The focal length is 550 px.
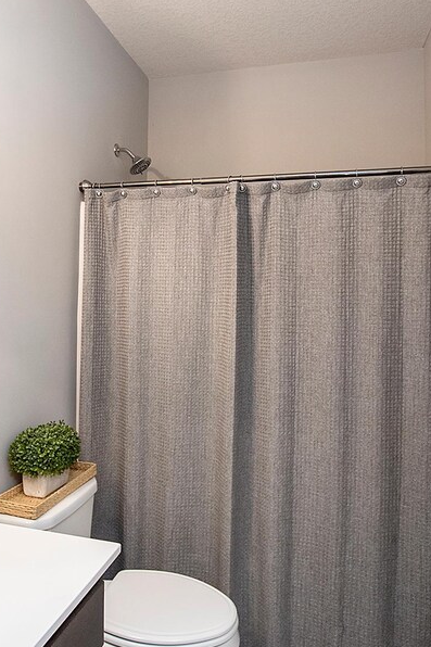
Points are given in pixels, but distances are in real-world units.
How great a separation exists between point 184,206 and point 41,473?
1.02 metres

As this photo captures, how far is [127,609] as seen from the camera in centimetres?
159

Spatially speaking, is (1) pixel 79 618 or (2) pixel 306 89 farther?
(2) pixel 306 89

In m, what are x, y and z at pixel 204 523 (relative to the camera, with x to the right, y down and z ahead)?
(-0.04, 0.71, 2.02)

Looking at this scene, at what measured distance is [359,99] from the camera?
2.62 m

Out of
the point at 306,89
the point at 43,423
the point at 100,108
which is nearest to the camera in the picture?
the point at 43,423

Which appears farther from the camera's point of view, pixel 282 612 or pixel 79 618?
pixel 282 612

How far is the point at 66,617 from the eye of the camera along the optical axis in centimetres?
92

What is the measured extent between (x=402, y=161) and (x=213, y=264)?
1.23m

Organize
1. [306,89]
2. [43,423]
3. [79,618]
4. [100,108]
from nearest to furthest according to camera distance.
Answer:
[79,618] < [43,423] < [100,108] < [306,89]

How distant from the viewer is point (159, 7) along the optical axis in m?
2.14

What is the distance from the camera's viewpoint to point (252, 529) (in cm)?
200

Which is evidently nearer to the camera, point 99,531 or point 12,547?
point 12,547

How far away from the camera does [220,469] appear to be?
1.98m

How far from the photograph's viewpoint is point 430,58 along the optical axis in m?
2.38

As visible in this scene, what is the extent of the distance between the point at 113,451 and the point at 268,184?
1.15 m

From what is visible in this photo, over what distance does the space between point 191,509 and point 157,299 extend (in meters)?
0.77

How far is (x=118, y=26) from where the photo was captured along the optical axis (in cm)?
228

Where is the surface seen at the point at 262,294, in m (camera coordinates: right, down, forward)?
(0.16, -0.11, 1.94)

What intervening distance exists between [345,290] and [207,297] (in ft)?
1.58

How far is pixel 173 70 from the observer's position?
275 cm

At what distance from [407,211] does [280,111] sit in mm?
1170

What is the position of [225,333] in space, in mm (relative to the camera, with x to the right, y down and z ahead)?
(32, 33, 1949)
